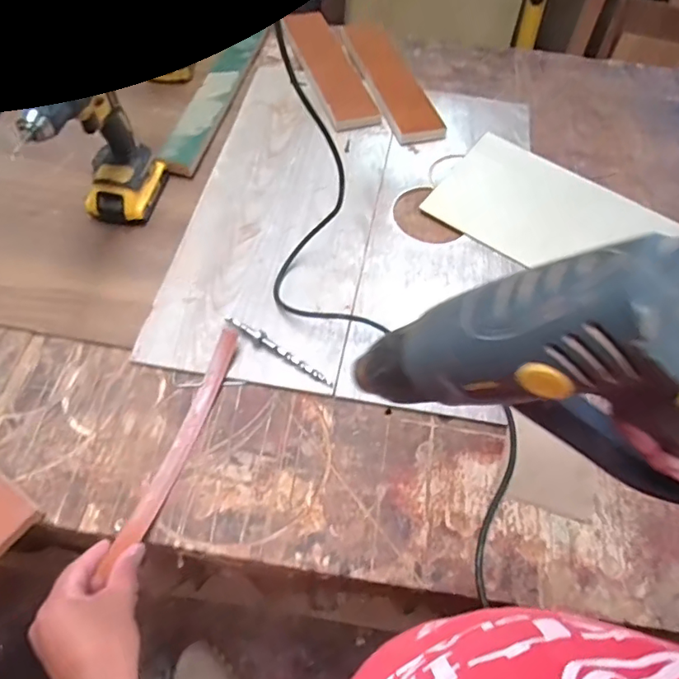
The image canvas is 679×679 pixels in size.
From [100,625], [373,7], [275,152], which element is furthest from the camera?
[373,7]

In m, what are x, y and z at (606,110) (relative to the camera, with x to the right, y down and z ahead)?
(0.462, -0.398, 0.906)

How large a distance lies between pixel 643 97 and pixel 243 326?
2.794 feet

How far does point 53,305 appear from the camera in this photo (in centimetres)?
65.6

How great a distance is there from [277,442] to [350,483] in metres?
0.092

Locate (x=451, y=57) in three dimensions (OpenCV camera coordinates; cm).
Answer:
(21.1, -53.4, 98.9)

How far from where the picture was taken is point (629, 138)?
34.80 inches

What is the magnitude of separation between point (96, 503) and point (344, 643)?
2.979 feet

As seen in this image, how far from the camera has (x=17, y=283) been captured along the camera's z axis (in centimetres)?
67.0

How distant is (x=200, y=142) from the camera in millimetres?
791

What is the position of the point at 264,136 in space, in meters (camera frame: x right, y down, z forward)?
(-0.120, -0.325, 0.835)

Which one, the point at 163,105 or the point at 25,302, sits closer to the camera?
the point at 25,302

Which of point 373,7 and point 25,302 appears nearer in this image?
point 25,302

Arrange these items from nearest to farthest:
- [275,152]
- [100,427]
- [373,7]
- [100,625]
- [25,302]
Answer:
[100,625]
[100,427]
[25,302]
[275,152]
[373,7]

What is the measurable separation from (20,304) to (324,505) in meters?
0.455

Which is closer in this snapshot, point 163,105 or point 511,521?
point 511,521

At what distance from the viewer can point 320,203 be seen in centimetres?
76.0

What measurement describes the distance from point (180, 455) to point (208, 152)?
473mm

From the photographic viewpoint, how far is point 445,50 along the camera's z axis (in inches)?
39.09

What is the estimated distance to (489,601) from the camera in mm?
503

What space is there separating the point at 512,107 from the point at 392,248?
396 millimetres

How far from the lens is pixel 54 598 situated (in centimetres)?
42.0

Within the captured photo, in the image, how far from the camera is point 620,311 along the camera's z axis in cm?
23.2
